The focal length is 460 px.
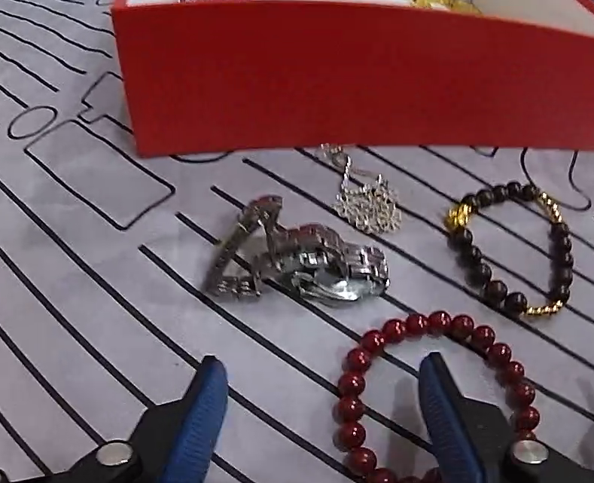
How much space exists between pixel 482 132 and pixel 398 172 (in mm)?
46

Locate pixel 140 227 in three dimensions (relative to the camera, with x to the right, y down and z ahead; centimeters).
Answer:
(-5.6, -0.5, 15.9)

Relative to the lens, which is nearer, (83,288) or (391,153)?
(83,288)

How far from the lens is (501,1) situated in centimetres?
27.1

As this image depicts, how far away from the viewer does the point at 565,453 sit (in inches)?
4.54

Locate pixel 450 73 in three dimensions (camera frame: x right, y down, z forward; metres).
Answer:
(0.058, -0.064, 0.162)

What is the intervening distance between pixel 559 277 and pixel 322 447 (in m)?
0.108

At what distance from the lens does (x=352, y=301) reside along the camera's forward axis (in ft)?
0.473

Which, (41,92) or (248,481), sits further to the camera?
(41,92)

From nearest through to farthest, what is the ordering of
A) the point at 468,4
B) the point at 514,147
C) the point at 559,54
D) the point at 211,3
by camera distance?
the point at 211,3 → the point at 559,54 → the point at 514,147 → the point at 468,4

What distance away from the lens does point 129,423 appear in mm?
118

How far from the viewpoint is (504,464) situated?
0.236 feet

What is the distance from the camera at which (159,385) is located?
0.126 meters

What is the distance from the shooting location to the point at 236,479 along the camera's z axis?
0.110m

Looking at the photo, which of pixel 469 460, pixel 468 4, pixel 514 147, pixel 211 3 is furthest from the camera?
pixel 468 4

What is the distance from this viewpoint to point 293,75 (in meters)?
0.157

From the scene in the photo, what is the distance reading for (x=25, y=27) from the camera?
25.5cm

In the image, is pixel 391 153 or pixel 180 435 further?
pixel 391 153

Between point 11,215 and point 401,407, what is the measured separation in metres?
0.157

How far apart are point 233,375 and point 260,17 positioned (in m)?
0.111

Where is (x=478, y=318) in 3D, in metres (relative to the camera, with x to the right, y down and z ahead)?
(0.061, 0.026, 0.145)

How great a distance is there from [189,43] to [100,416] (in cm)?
12.0

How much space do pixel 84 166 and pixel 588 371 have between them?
0.679 feet
